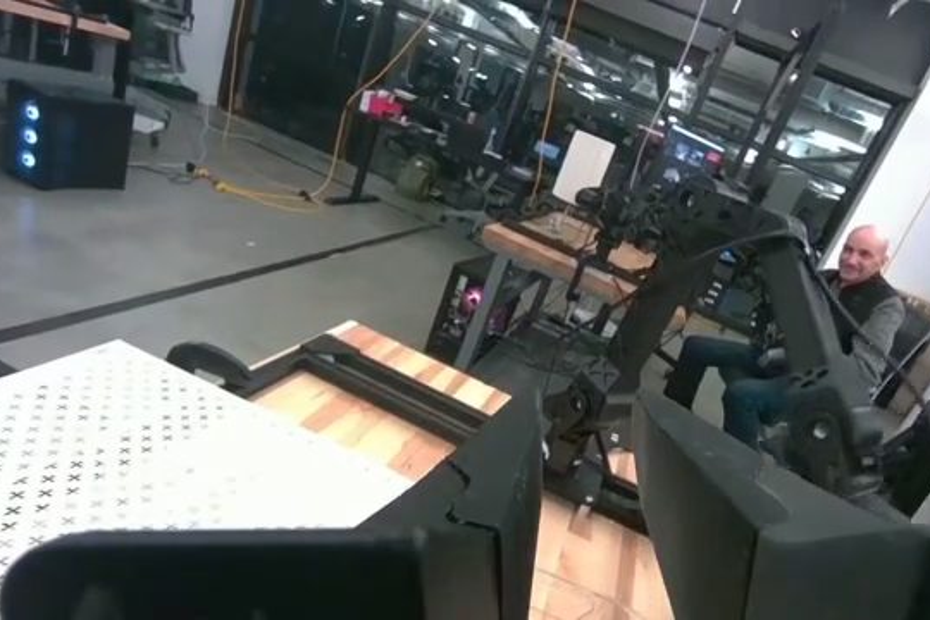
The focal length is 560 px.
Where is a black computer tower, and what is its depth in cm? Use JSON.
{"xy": [66, 123], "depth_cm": 294.1}
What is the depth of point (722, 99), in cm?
395.7
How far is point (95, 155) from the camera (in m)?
3.137
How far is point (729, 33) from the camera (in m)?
3.897
